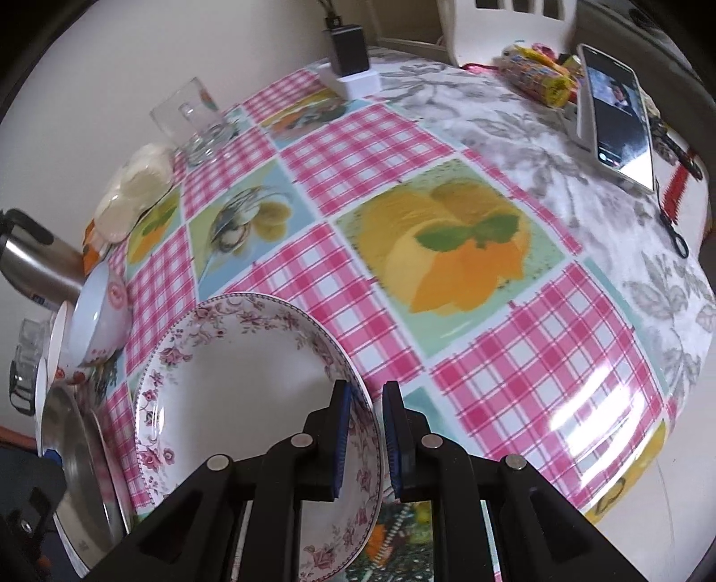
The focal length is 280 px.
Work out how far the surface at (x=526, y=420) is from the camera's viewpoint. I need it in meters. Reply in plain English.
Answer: The surface at (x=526, y=420) sits 0.116 meters from the camera.
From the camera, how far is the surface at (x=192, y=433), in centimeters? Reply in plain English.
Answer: From where the picture was taken, the surface at (x=192, y=433) is about 15.0 centimeters away.
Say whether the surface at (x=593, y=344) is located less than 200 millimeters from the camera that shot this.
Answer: Yes
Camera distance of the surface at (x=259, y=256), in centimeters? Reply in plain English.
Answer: The surface at (x=259, y=256) lies at roughly 19.2 centimeters from the camera.
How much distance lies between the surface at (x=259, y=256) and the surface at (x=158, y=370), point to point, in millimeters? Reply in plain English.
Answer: Between the surface at (x=259, y=256) and the surface at (x=158, y=370), the distance is 114 millimeters.
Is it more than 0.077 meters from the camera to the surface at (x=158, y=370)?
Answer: Yes
